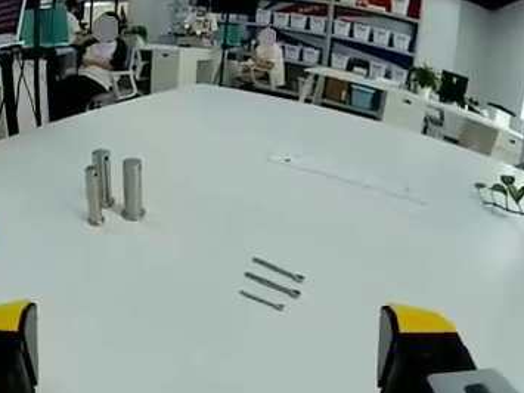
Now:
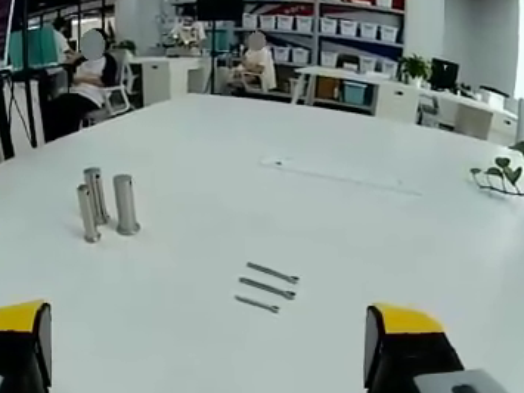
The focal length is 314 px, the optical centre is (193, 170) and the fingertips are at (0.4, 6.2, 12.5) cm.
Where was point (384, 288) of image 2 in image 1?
[392, 292]
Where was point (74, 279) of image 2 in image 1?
[76, 264]
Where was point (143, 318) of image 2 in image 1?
[146, 308]
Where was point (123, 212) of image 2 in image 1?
[129, 196]
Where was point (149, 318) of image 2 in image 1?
[152, 308]
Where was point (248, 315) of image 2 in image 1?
[253, 312]
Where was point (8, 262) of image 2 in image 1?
[8, 243]
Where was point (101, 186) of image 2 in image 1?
[109, 169]
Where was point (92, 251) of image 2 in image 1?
[96, 235]
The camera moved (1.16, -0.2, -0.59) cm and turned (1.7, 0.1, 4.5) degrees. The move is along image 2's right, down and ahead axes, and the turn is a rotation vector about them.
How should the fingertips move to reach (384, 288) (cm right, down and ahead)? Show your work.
In image 1: (392, 292)
Lens distortion: too large to triangulate
Depth ≈ 24.1 cm
Right of the camera ≈ 18.0 cm
Down from the camera ≈ 11.1 cm
Offset = (right, down, depth) − fingertips = (18.0, 11.1, 24.1) − (0.4, 6.2, 12.5) = (17.6, 4.9, 11.6) cm
Would closing now pinch that exact spot? no
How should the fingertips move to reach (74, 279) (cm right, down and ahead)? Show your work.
In image 1: (76, 264)
Lens distortion: too large to triangulate
Depth ≈ 26.4 cm
Right of the camera ≈ -11.1 cm
Down from the camera ≈ 10.1 cm
Offset = (right, down, depth) − fingertips = (-11.1, 10.1, 26.4) − (0.4, 6.2, 12.5) = (-11.5, 3.9, 13.9) cm
Would closing now pinch that exact spot? no
